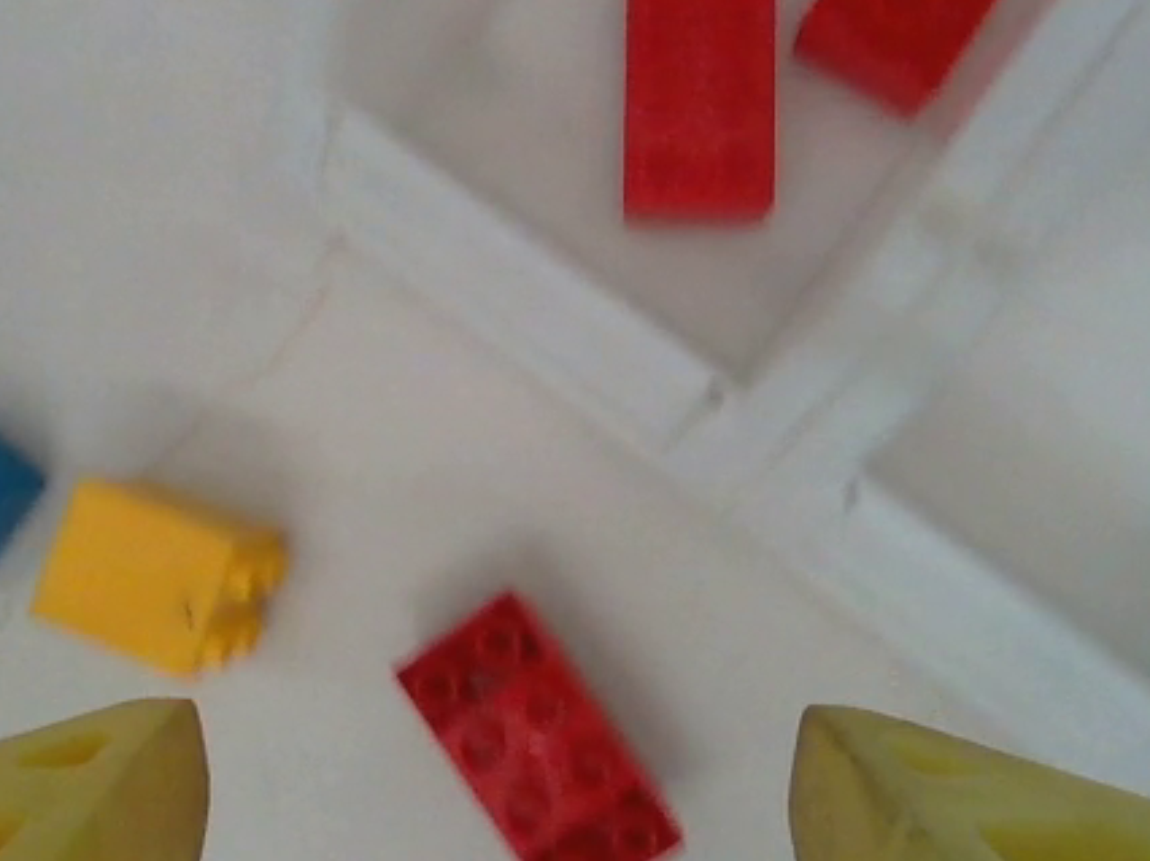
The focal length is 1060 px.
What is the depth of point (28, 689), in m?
0.25
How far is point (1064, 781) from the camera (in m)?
0.08
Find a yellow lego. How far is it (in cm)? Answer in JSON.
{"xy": [155, 576], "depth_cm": 22.0}
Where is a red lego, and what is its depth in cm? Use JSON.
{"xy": [892, 22], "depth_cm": 21.6}
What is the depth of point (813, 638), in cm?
23.3
